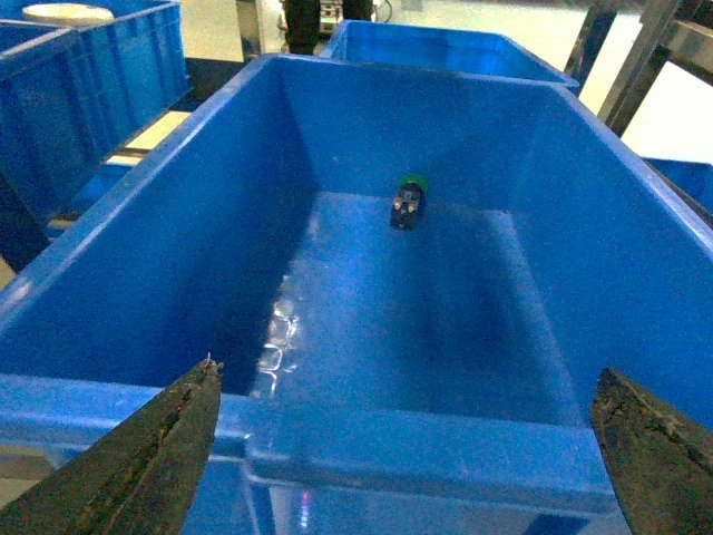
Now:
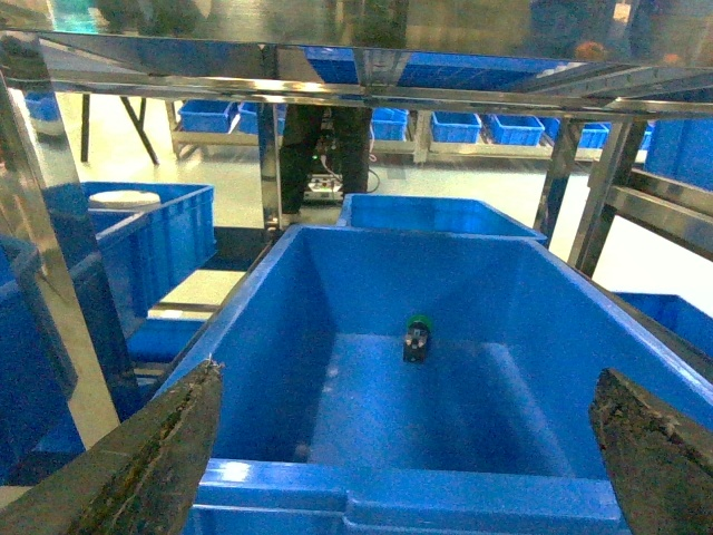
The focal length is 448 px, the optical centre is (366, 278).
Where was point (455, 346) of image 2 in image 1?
[451, 211]
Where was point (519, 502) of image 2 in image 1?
[487, 462]
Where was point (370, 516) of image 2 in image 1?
[274, 471]
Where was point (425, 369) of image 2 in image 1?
[413, 237]
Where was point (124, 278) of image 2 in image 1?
[58, 115]
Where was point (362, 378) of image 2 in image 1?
[341, 244]
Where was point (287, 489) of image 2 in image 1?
hidden
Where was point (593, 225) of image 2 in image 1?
[636, 72]
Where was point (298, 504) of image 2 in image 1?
hidden
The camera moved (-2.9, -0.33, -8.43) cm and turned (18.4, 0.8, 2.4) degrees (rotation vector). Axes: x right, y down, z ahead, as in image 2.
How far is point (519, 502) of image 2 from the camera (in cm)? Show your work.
Match in image 1: (487, 462)
Lens distortion: small
Without the rotation = (487, 462) rotated by (-18.4, -0.8, -2.4) degrees = (518, 655)
Shift in y = 655 - 502 = 153 px
Pixels from centre = 655 - 278 = 377 px
Depth = (focal length * move down - pixels from centre * move ahead) / shift = (448 * (-0.33) - 377 * (-8.43)) / 153 = (-147.84 - (-3178.11)) / 153 = 3030.27 / 153 = 19.8 cm
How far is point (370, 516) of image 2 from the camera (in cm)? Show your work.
Match in image 1: (274, 471)
Lens distortion: small
Without the rotation = (274, 471) rotated by (-18.4, -0.8, -2.4) degrees = (259, 684)
Shift in y = 684 - 516 = 168 px
Pixels from centre = 684 - 278 = 406 px
Depth = (focal length * move down - pixels from centre * move ahead) / shift = (448 * (-0.33) - 406 * (-8.43)) / 168 = (-147.84 - (-3422.58)) / 168 = 3274.74 / 168 = 19.5 cm
